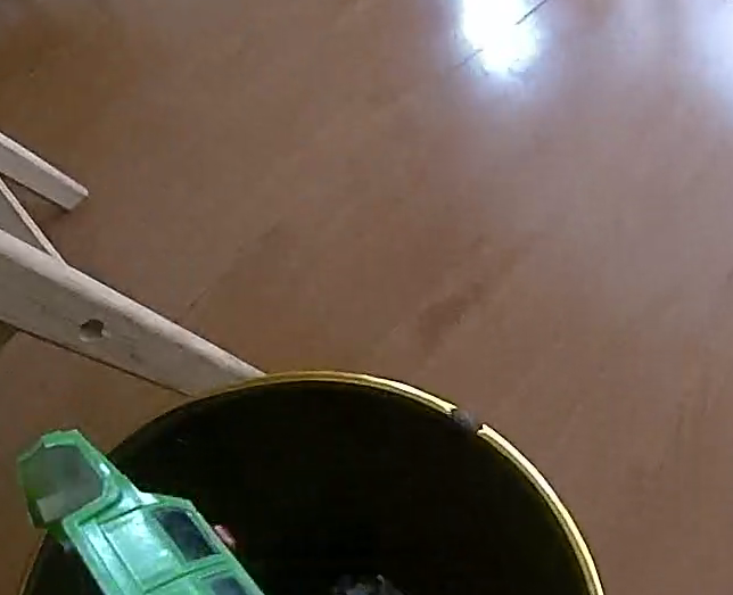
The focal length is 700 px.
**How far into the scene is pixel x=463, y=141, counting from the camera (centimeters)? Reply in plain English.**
The z-distance from the camera to pixel x=463, y=141 is 73cm.

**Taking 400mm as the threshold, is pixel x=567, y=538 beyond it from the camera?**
Nope

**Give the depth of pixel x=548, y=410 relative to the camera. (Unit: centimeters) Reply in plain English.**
In camera coordinates, pixel x=548, y=410 has a depth of 56cm.

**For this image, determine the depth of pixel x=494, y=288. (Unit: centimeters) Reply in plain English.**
Seen from the camera, pixel x=494, y=288 lies at a depth of 63cm.

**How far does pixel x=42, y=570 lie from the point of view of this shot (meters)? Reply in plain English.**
The distance between the lens and pixel x=42, y=570 is 0.27m.

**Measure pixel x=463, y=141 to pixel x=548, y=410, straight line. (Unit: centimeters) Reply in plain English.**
Pixel x=548, y=410 lies at a distance from pixel x=463, y=141 of about 31cm.

